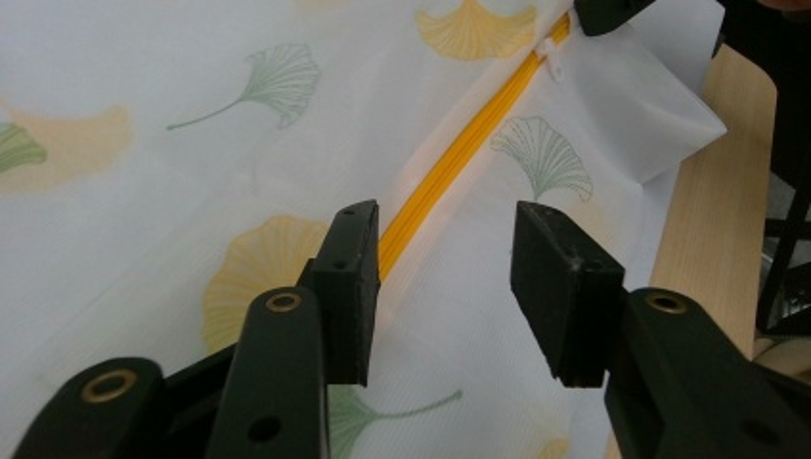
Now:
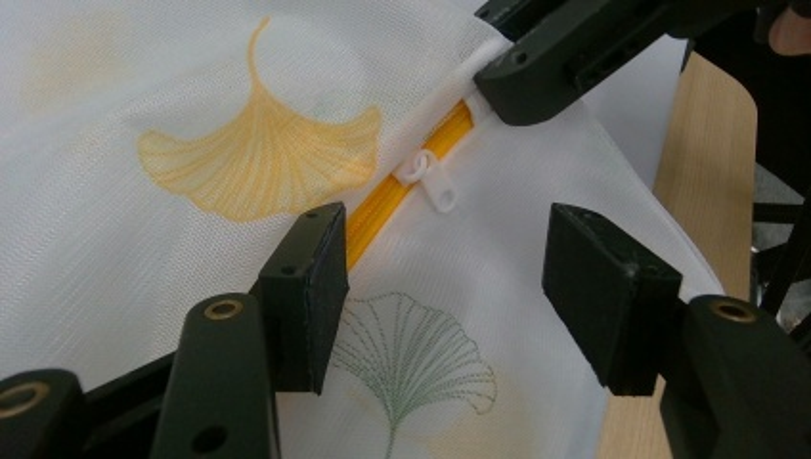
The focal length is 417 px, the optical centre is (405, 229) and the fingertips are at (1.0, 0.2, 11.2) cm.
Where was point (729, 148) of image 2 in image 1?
[752, 115]
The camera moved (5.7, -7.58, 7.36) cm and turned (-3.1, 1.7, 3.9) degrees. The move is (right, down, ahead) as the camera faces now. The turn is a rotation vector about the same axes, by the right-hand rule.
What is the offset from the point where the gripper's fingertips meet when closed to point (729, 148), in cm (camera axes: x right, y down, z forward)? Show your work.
Same point in image 1: (752, 115)
Lens distortion: small
Corrected for the turn = (752, 115) rotated by (3.1, -1.7, -3.9) degrees = (728, 70)
Shift in y = 70 − 148 = -78 px
Pixels from centre = 70 − 229 = -159 px
Depth = (focal length × move down − pixels from centre × move ahead) / shift = (417 × (-7.58) − (-159) × 7.36) / (-78) = (-3160.86 − (-1170.24)) / (-78) = -1990.62 / (-78) = 25.5 cm
Right of the camera ≈ 20.1 cm
Down from the camera ≈ -5.1 cm
Offset = (right, down, depth) − fingertips = (20.1, -5.1, 25.5) − (1.0, 0.2, 11.2) = (19.1, -5.3, 14.3) cm
Would the fingertips close on that exact spot? no
